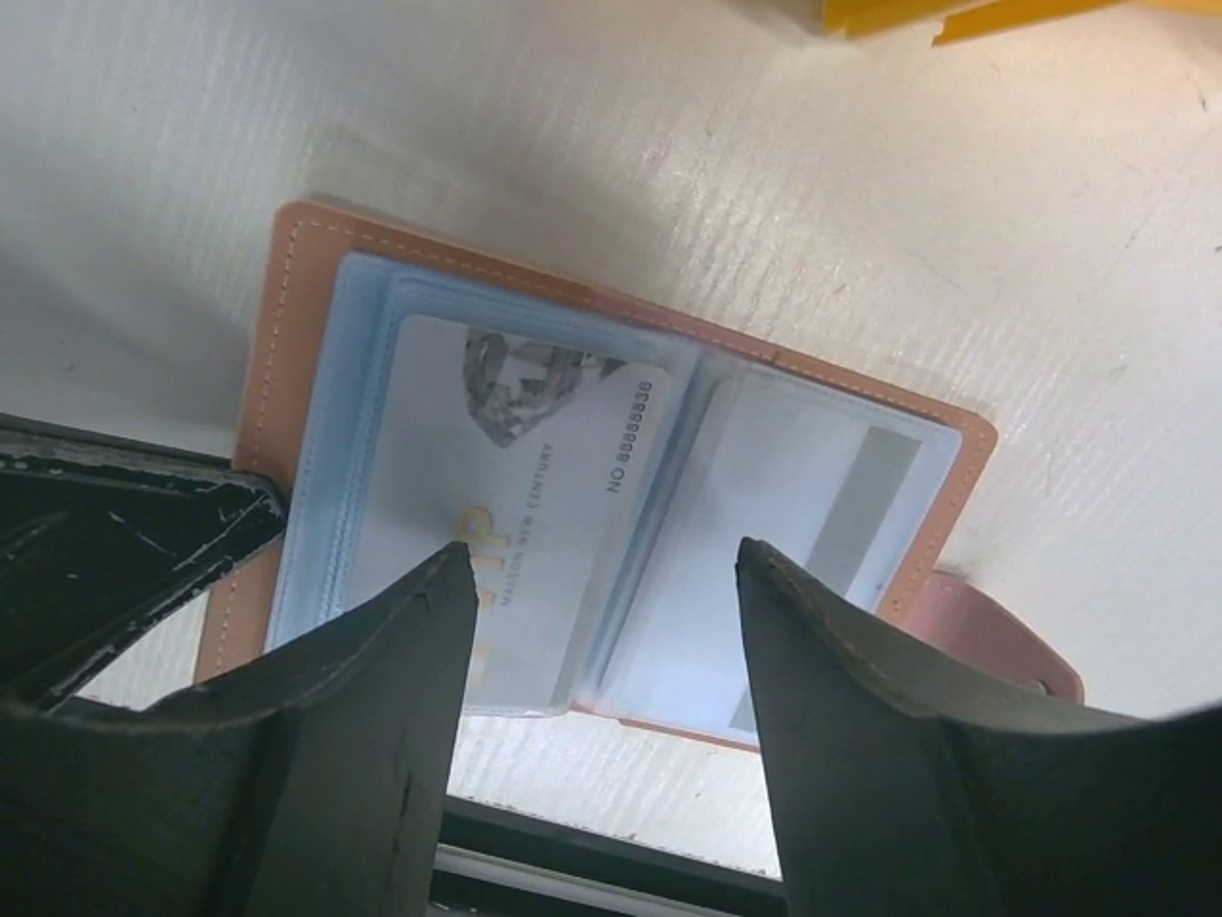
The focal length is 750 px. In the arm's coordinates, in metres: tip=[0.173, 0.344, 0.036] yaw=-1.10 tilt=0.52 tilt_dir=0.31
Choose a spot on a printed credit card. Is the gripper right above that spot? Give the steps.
Printed credit card: pixel (516, 478)
Spot straight below the gripper: (602, 534)
Gap right in the image ≈ -0.018 m
Gap up in the image ≈ 0.016 m
Image right, in the arm's axes = (cos(yaw), sin(yaw)) = (cos(-1.10), sin(-1.10)) = (0.454, -0.891)
Image up, in the arm's axes = (-sin(yaw), cos(yaw)) = (0.891, 0.454)
Move = gap right * image right + gap up * image up = -0.018 * (0.454, -0.891) + 0.016 * (0.891, 0.454) = (0.006, 0.023) m
Target = tip + move = (0.173, 0.344) + (0.006, 0.023) = (0.179, 0.367) m
Length of the move = sqrt(0.006^2 + 0.023^2) = 0.024 m
Lined up (within 0.02 m)? 0.024 >= 0.02, so no
